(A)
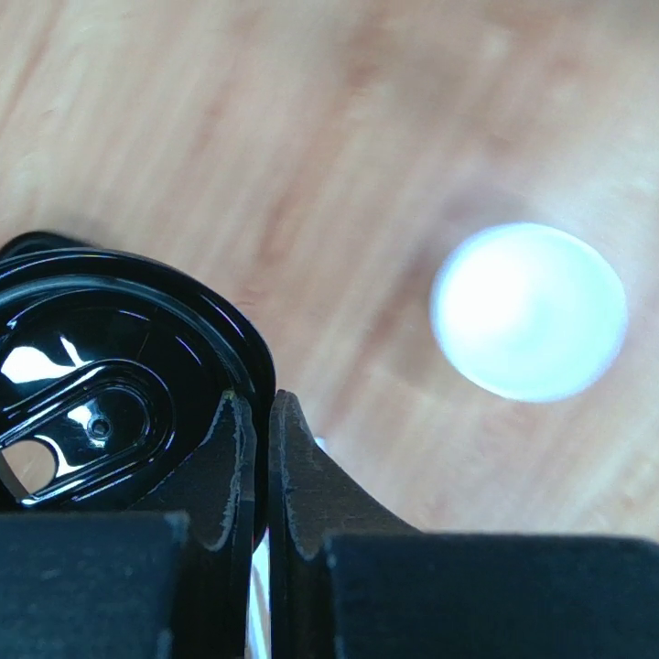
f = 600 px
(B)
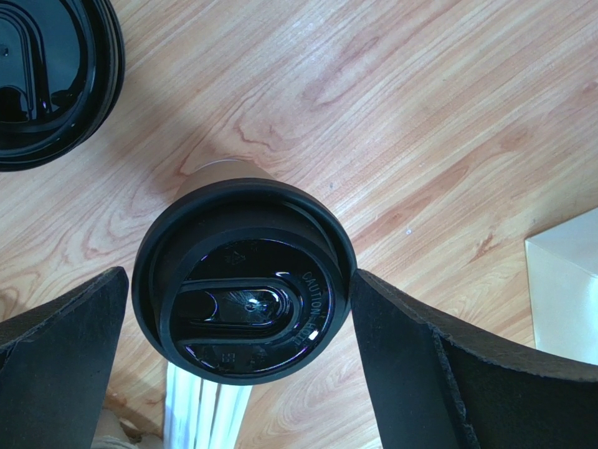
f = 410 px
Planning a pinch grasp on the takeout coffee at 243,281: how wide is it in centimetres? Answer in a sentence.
I'd say 8.0 cm.
